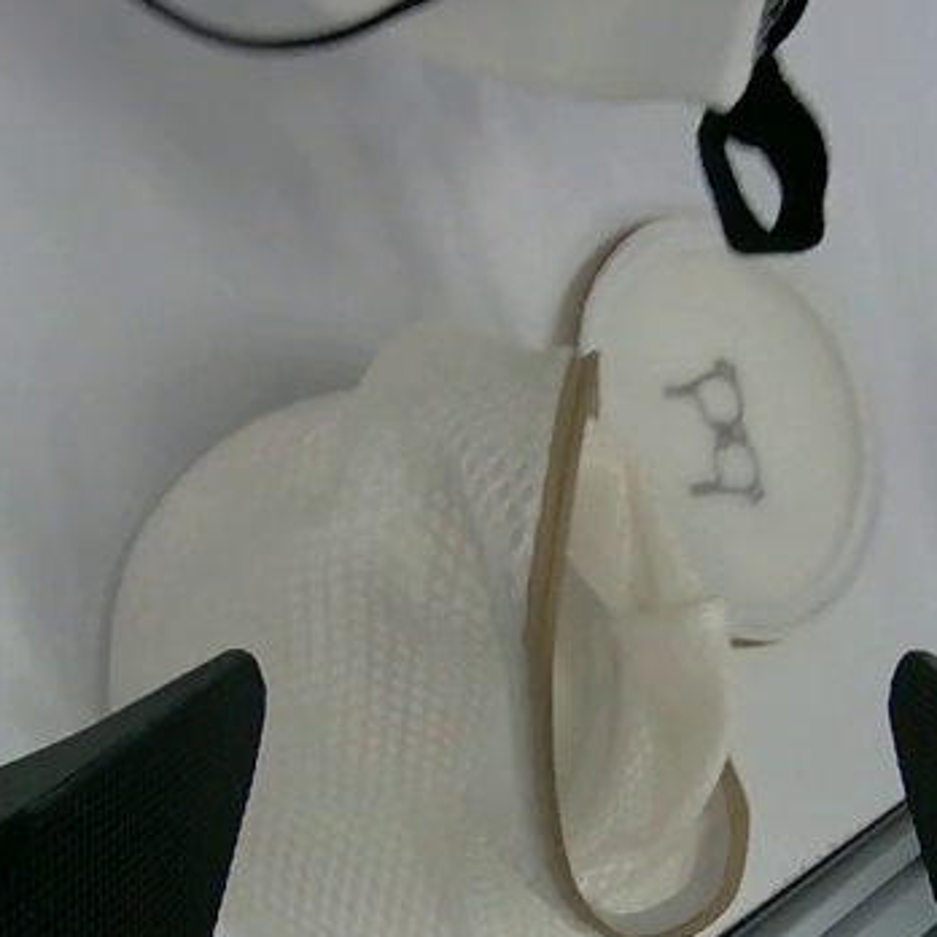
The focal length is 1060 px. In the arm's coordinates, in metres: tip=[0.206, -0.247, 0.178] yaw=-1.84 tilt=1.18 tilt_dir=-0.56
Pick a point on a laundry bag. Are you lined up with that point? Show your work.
Laundry bag: at (496, 803)
Spot straight below the gripper: (314, 724)
Offset right in the picture ≈ 0.022 m
Offset up in the picture ≈ -0.017 m
Picture right, in the arm's axes = (cos(yaw), sin(yaw)) = (cos(-1.84), sin(-1.84)) = (-0.266, -0.964)
Picture up, in the arm's axes = (-sin(yaw), cos(yaw)) = (0.964, -0.266)
Move = offset right × picture right + offset up × picture up = 0.022 × (-0.266, -0.964) + (-0.017) × (0.964, -0.266) = (-0.022, -0.017) m
Goal = tip + move = (0.206, -0.247) + (-0.022, -0.017) = (0.184, -0.264) m
Distance to move = √((-0.022)² + (-0.017)²) = 0.028 m
Lined up (within 0.02 m)? 0.028 ≥ 0.02, so no
